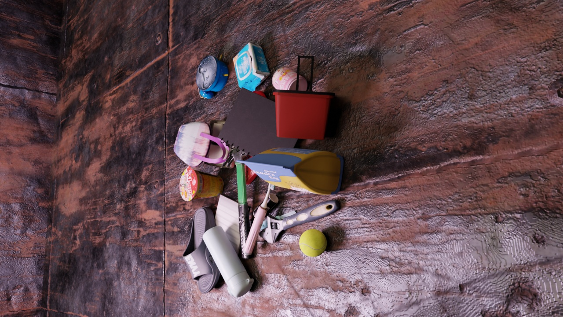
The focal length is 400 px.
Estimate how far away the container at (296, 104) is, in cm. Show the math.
Edge pixels: (303, 56), (303, 139)
True size ≈ 20.0 cm
Size in pixels = 139 - 56 = 83 px
Depth = focal length * true size / size in pixels = 400 * 20.0 / 83 = 96.4 cm
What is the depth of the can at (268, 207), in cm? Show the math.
Edge pixels: (275, 194), (253, 216)
True size ≈ 8.4 cm
Size in pixels = sqrt((275 - 253)^2 + (216 - 194)^2) = 31 px
Depth = focal length * true size / size in pixels = 400 * 8.4 / 31 = 108.4 cm
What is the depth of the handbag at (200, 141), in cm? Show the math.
Edge pixels: (173, 148), (229, 148)
True size ≈ 16.5 cm
Size in pixels = 229 - 173 = 56 px
Depth = focal length * true size / size in pixels = 400 * 16.5 / 56 = 117.9 cm
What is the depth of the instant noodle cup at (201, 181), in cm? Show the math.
Edge pixels: (179, 183), (223, 183)
True size ≈ 14.0 cm
Size in pixels = 223 - 179 = 44 px
Depth = focal length * true size / size in pixels = 400 * 14.0 / 44 = 127.3 cm
